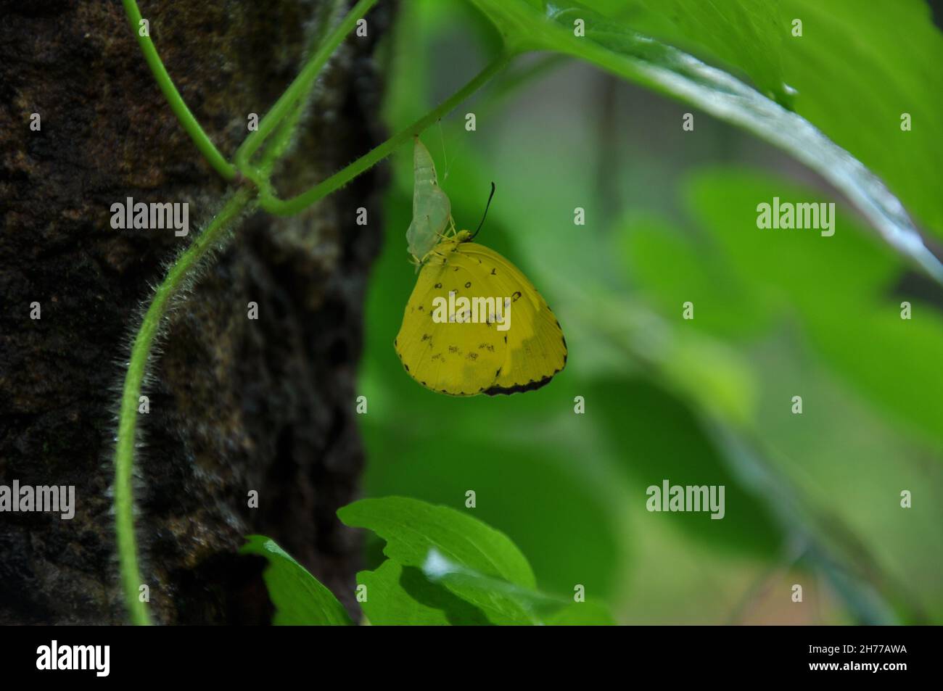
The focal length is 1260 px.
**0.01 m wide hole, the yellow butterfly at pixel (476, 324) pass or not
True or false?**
false

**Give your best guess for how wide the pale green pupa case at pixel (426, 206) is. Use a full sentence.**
The real width of the pale green pupa case at pixel (426, 206) is roughly 0.6 cm.

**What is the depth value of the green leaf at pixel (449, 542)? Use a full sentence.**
The distance from the camera to the green leaf at pixel (449, 542) is 16.4 cm.

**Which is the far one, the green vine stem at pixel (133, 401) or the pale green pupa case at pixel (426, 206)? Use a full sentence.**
Checking the green vine stem at pixel (133, 401) against the pale green pupa case at pixel (426, 206), the farther from the camera turns out to be the pale green pupa case.

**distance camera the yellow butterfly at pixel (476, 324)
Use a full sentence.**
The yellow butterfly at pixel (476, 324) appears at a camera distance of 19.5 cm.

